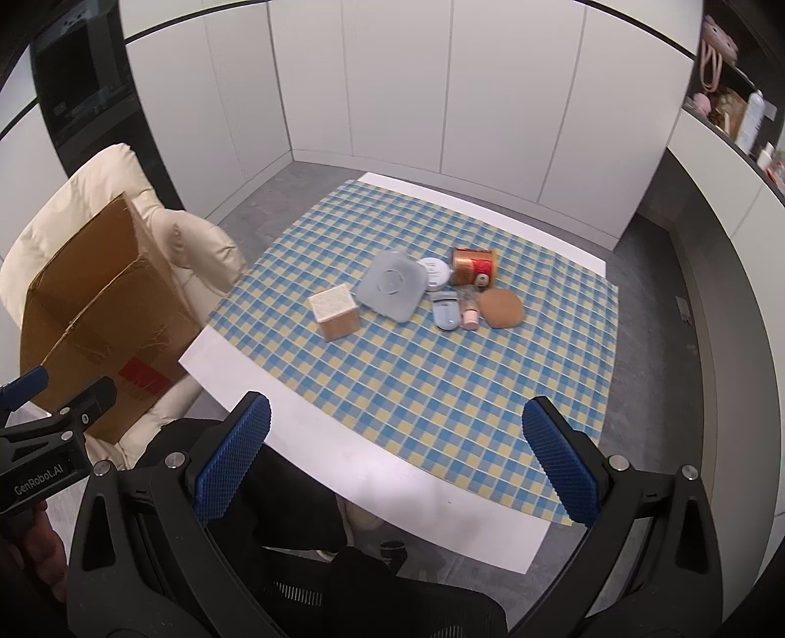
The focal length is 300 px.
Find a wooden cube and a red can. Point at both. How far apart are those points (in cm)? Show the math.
Wooden cube: at (334, 312), depth ≈ 34.9 cm
Red can: at (473, 265), depth ≈ 39.6 cm
Difference across the image ≈ 18.7 cm
Depth difference = 39.6 − 34.9 = 4.7 cm
Total distance = √(difference across the image² + depth difference²) = √(18.7² + 4.7²) = 19.3 cm
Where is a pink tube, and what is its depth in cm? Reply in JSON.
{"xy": [470, 312], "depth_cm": 38.5}
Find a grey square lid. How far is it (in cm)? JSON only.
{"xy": [392, 285], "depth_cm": 38.8}
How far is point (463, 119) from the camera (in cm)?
102.3
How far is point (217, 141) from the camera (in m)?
1.027
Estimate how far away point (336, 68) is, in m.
1.014
